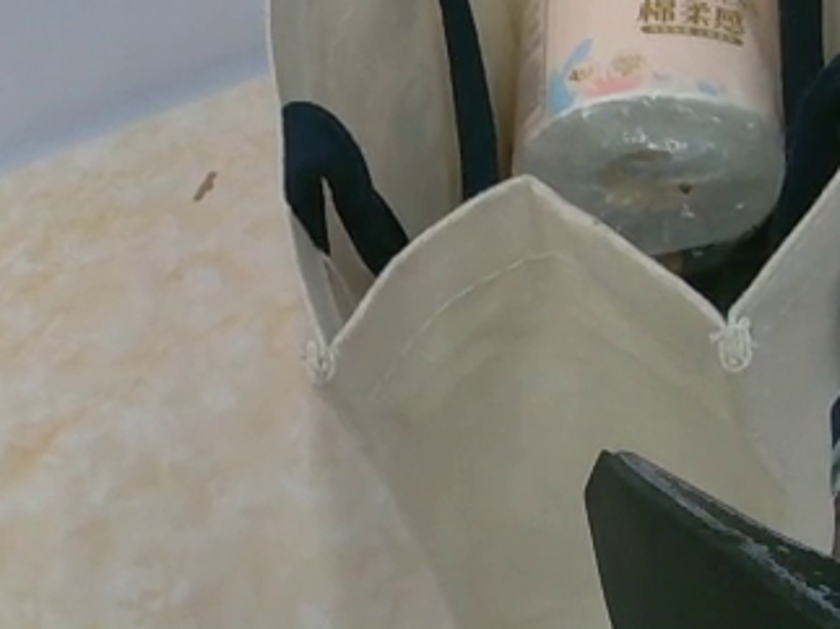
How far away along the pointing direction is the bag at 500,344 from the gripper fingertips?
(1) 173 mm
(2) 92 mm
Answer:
(2)
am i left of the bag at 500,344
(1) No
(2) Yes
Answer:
(2)
